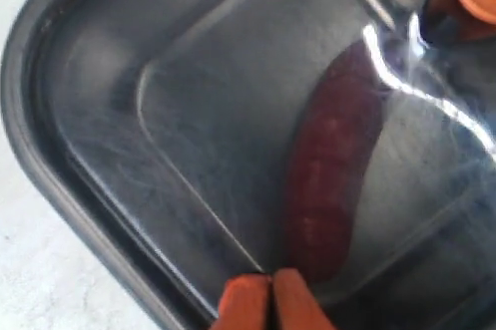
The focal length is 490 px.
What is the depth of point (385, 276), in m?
0.184
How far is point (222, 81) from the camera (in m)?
0.181
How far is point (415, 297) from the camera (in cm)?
18.4
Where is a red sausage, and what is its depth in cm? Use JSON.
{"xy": [340, 129], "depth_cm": 16.6}
